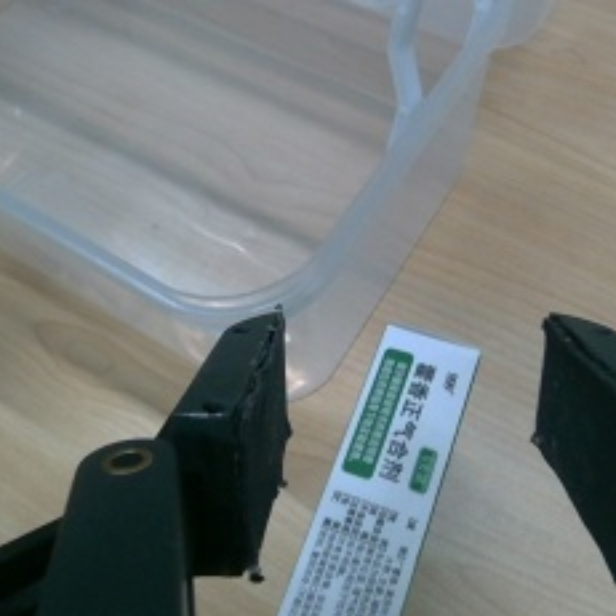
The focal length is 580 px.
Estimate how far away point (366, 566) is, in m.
0.136
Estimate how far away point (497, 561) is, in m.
0.223
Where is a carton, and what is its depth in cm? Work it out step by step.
Pixel: (388, 497)
Edge pixels: (329, 478), (430, 514)
Span in pixels = √((430 - 329)² + (514 - 478)²) = 107 px
Actual span ≈ 2.6 cm
Distance = focal length × actual span / span in pixels = 580 × 2.6 / 107 = 14.1 cm
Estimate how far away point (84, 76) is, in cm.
33.5
